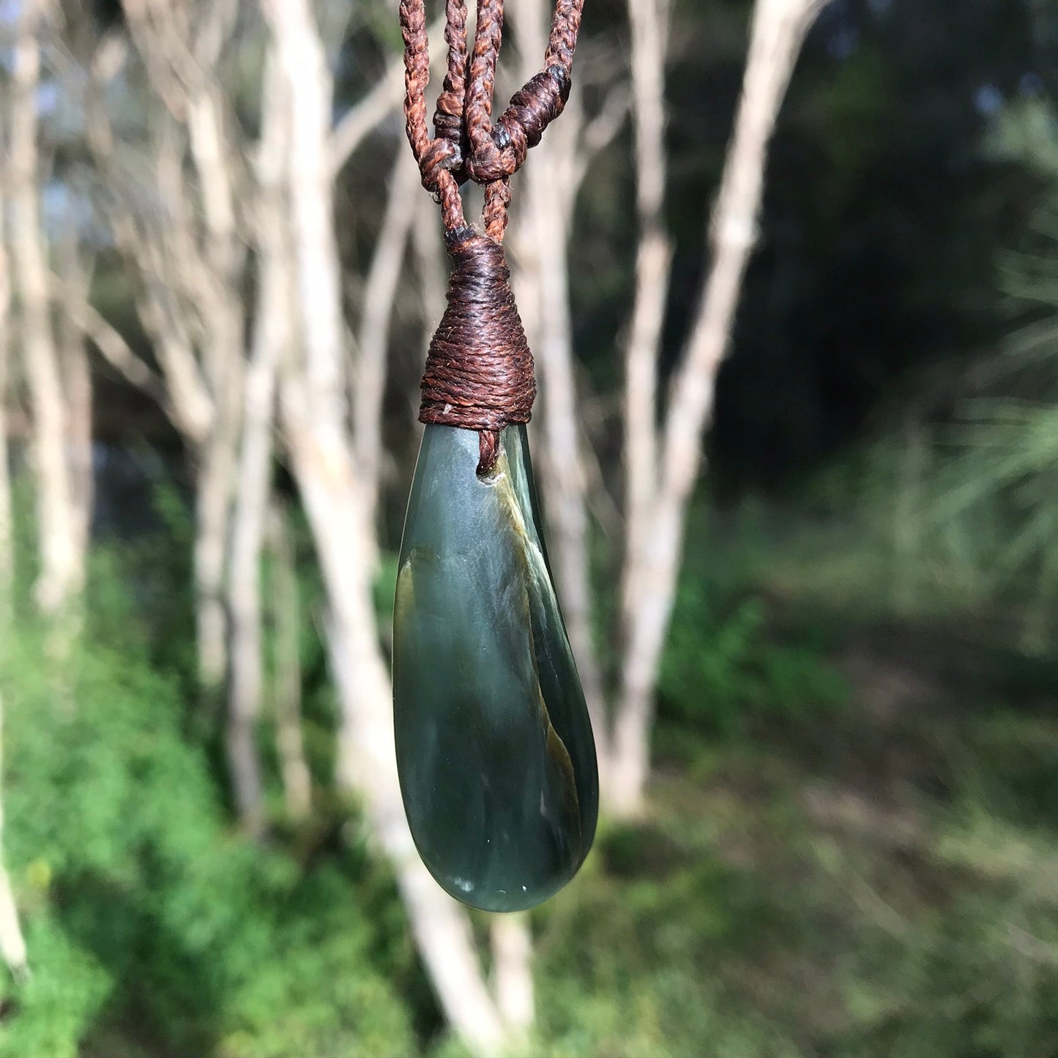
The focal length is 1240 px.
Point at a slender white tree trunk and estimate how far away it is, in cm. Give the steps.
Pixel: (259, 460)
Edges: (244, 825), (270, 58)
Apparent size = √((270 - 244)² + (825 - 58)²) = 767 px
Actual size ≈ 201.8 cm
Distance from the camera = focal length × actual size / apparent size = 1240 × 201.8 / 767 = 326.2 cm
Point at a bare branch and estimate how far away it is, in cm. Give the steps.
Pixel: (371, 109)
Edges: (330, 168), (442, 19)
Apparent size = √((442 - 330)² + (168 - 19)²) = 186 px
Actual size ≈ 44.6 cm
Distance from the camera = focal length × actual size / apparent size = 1240 × 44.6 / 186 = 297.3 cm
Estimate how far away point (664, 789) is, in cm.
427.0
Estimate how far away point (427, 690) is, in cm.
165.7
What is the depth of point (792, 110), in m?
4.559
